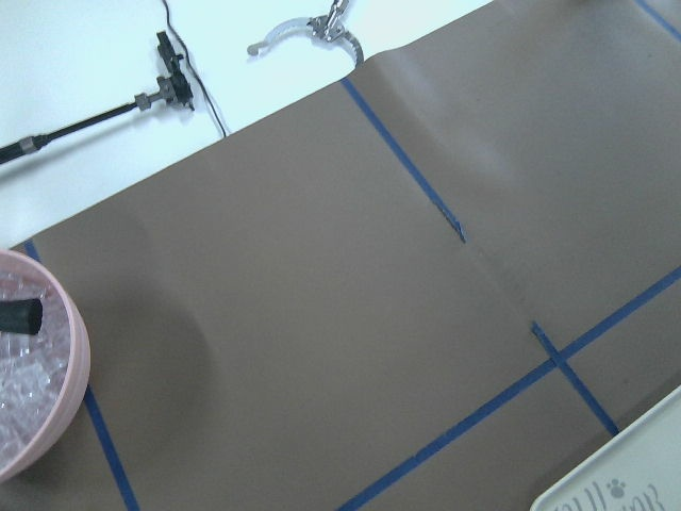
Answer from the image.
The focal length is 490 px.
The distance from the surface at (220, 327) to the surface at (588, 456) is thirty-seven centimetres.
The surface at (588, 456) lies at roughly forty-five centimetres from the camera.
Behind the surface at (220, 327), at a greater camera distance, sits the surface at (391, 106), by nine centimetres.
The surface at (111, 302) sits fifty-one centimetres from the camera.
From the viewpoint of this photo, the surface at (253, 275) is fifty-two centimetres away.
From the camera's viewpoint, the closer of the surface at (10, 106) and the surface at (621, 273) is the surface at (621, 273).
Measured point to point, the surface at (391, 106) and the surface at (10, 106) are forty-seven centimetres apart.
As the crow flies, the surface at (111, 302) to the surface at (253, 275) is fifteen centimetres.
